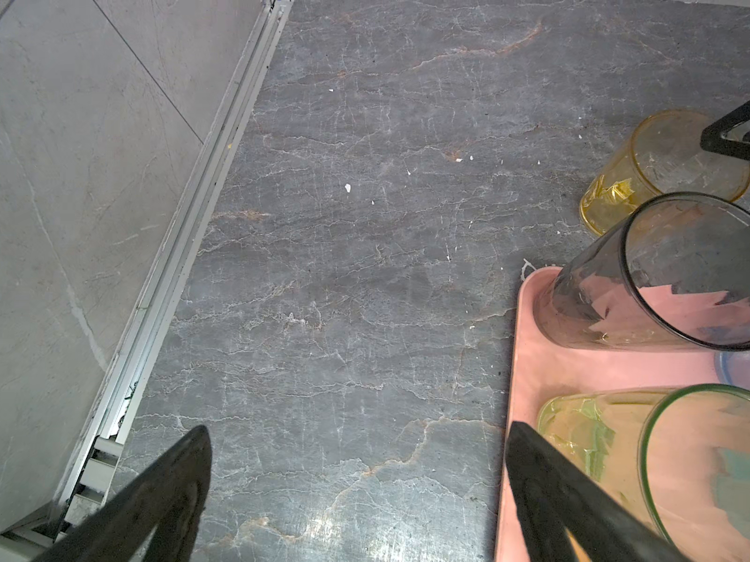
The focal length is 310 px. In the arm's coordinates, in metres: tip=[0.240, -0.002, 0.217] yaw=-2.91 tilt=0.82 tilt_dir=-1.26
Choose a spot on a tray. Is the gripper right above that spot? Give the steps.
Tray: pixel (538, 370)
Spot straight below the gripper: (376, 410)
Error right in the picture ≈ 0.148 m
Error up in the picture ≈ 0.030 m
Picture right, in the arm's axes = (cos(yaw), sin(yaw)) = (cos(-2.91), sin(-2.91)) = (-0.973, -0.230)
Picture up, in the arm's axes = (-sin(yaw), cos(yaw)) = (0.230, -0.973)
Move = error right * picture right + error up * picture up = 0.148 * (-0.973, -0.230) + 0.030 * (0.230, -0.973) = (-0.137, -0.063) m
Goal = tip + move = (0.240, -0.002) + (-0.137, -0.063) = (0.103, -0.065) m
Length of the move = sqrt((-0.137)^2 + (-0.063)^2) = 0.151 m
Lined up (within 0.02 m)? 0.151 >= 0.02, so no
